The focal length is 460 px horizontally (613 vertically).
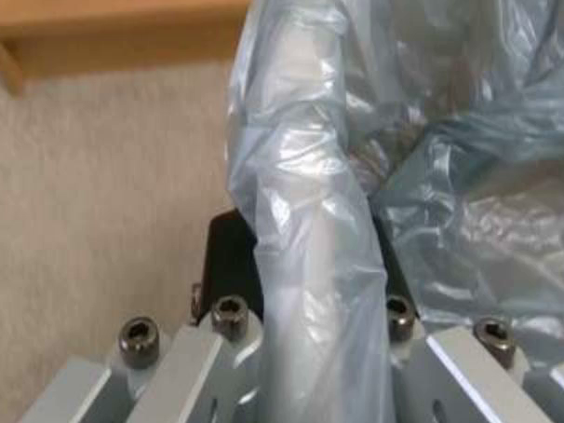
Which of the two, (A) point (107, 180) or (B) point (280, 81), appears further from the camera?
(A) point (107, 180)

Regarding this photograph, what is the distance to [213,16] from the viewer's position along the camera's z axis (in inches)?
15.95

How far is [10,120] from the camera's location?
1.378 feet

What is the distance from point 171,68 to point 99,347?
220 mm

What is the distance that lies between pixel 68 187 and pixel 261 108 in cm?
34.1

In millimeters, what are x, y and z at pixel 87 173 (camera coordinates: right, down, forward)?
(-179, -26, 404)

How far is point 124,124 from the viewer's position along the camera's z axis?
16.79 inches

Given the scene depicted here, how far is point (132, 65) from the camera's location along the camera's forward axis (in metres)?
0.446

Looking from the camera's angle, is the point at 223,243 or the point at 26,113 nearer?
the point at 223,243

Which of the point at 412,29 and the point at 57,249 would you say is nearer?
the point at 412,29

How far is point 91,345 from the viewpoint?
0.342 metres

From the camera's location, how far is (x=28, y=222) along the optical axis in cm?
38.3

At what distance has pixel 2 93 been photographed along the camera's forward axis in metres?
0.431

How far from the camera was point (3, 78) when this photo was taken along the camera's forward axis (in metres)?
0.414

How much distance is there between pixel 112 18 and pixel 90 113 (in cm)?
7.8

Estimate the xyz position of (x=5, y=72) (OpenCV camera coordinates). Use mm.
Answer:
(-264, -100, 409)

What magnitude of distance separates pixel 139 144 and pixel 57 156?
0.251 ft
